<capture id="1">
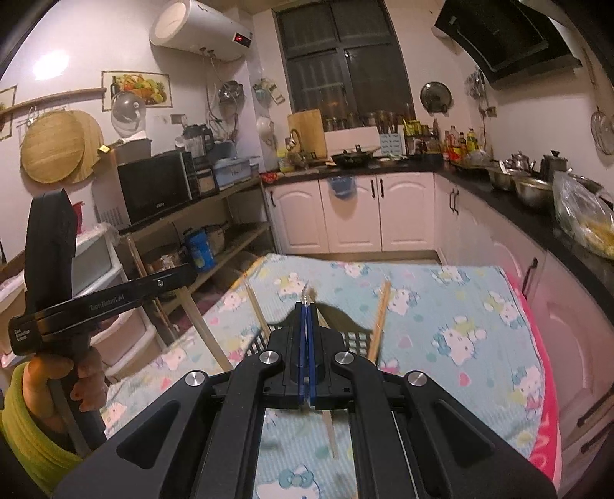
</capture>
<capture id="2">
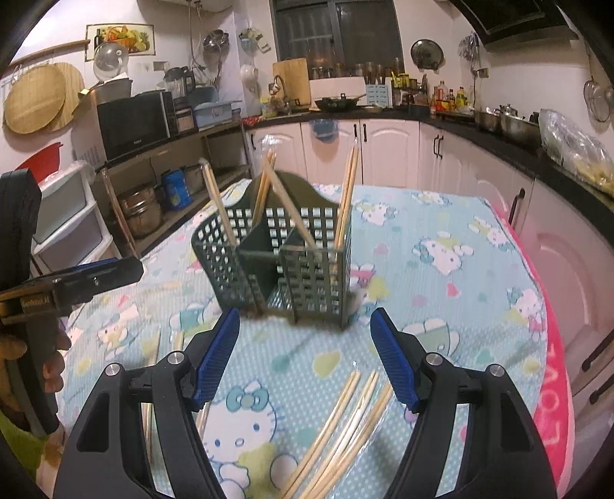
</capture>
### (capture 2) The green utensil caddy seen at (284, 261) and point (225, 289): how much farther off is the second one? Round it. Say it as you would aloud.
Two inches

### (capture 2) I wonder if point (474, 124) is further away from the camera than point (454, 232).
Yes

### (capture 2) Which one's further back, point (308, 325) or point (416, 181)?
Point (416, 181)

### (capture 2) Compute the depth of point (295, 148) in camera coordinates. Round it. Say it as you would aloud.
Sixty-two inches

